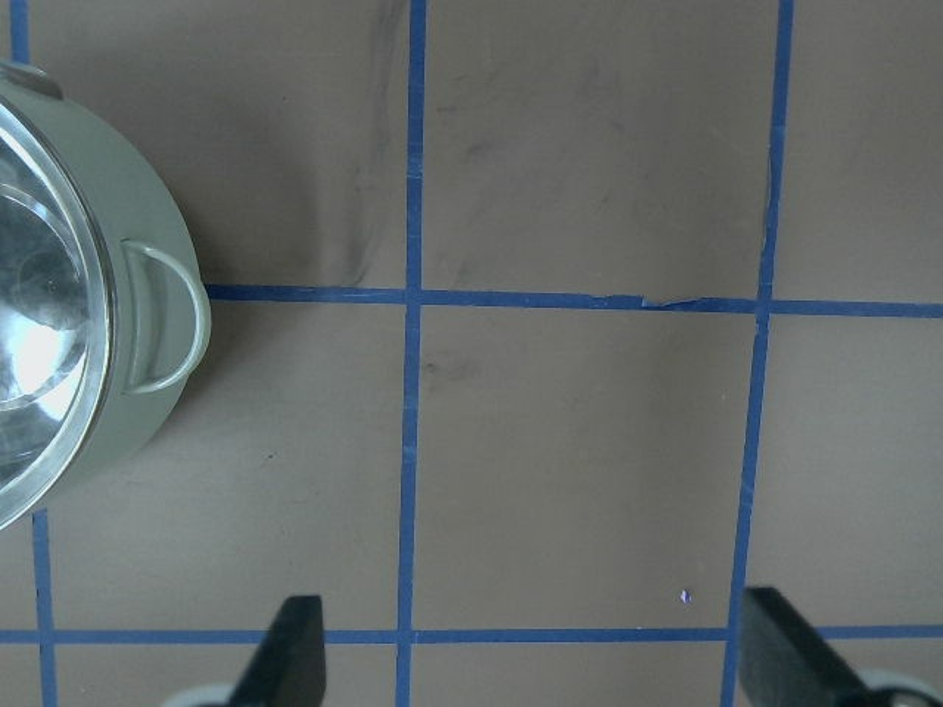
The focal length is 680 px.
[request] Please give the horizontal and the vertical move that line up the jaws with the lid. Give it in cm. Return JSON. Positive means right and down.
[reply] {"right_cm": -25.7, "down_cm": -6.0}
[request] Which direction, up or down in its own view, must the hand go to point right at the pot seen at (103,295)? Return JSON.
[reply] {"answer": "up"}
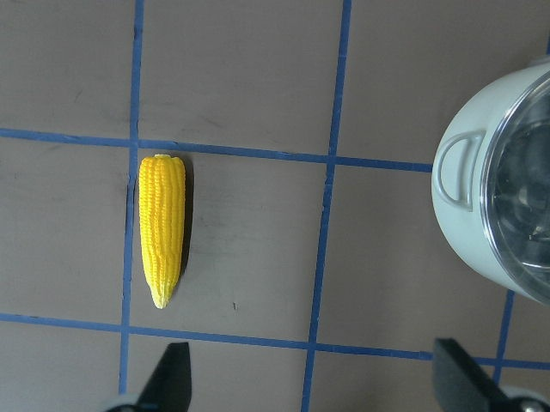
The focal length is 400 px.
[request] Please give the horizontal and the vertical move that line up the jaws with the corn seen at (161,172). Give it in cm. Return JSON. Count right and down as positive.
[reply] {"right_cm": -14.2, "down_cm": -6.7}
[request] Which direction, up or down in its own view, must the hand go to point right at the lid? Return JSON.
[reply] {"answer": "up"}
